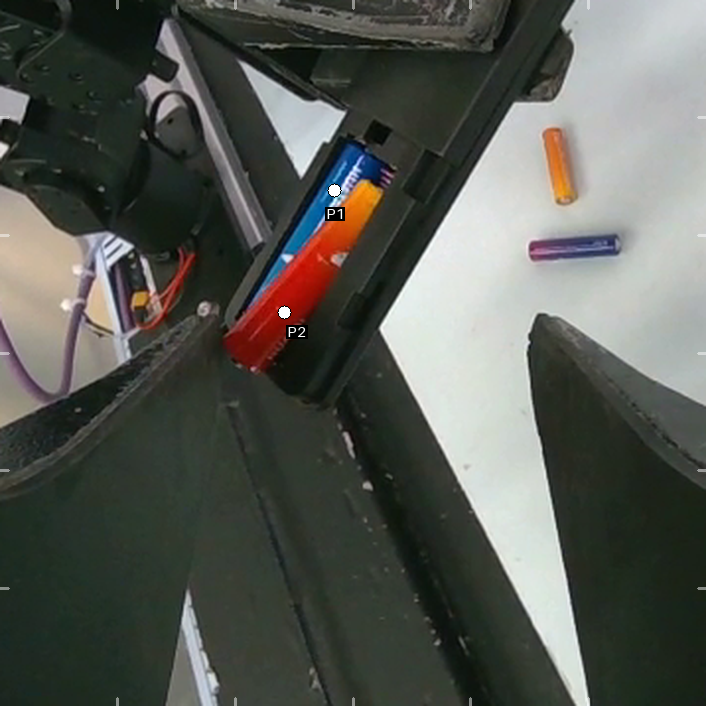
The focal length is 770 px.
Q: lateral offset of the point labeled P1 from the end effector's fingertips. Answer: 0.3 inches to the left.
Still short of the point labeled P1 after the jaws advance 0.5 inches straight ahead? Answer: Yes.
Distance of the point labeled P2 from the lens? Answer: 5.9 inches.
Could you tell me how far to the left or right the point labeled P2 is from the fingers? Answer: 0.7 inches to the left.
